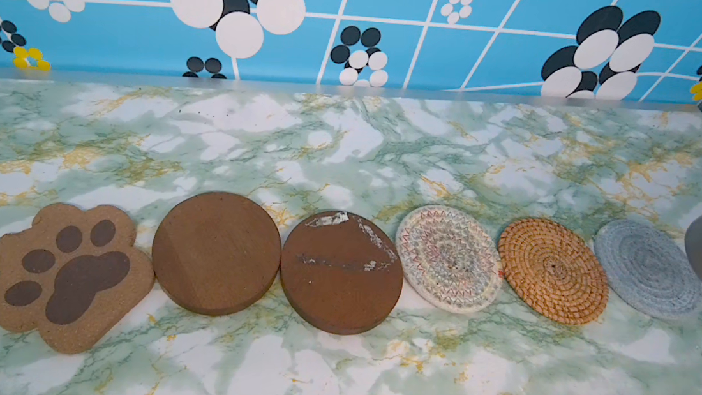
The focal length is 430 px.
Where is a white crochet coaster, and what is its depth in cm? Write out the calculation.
Pixel: (448, 258)
Opposite edges: (433, 204), (466, 313)
Size in the image = √((466 − 433)² + (313 − 204)²) = 114 px
Physical size ≈ 10.7 cm
Distance = focal length × physical size / size in the image = 430 × 10.7 / 114 = 40.4 cm
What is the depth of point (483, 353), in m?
0.36
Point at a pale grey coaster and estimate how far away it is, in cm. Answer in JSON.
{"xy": [646, 268], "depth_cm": 42.9}
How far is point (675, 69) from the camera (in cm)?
61.7
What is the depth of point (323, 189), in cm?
43.7
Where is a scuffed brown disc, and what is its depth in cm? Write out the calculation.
Pixel: (340, 274)
Opposite edges: (312, 215), (369, 329)
Size in the image = √((369 − 312)² + (329 − 215)²) = 127 px
Physical size ≈ 10.9 cm
Distance = focal length × physical size / size in the image = 430 × 10.9 / 127 = 36.9 cm
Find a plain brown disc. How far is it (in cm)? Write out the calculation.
Pixel: (216, 252)
Opposite edges: (153, 241), (278, 266)
Size in the image = √((278 − 153)² + (266 − 241)²) = 127 px
Physical size ≈ 10.9 cm
Distance = focal length × physical size / size in the image = 430 × 10.9 / 127 = 36.9 cm
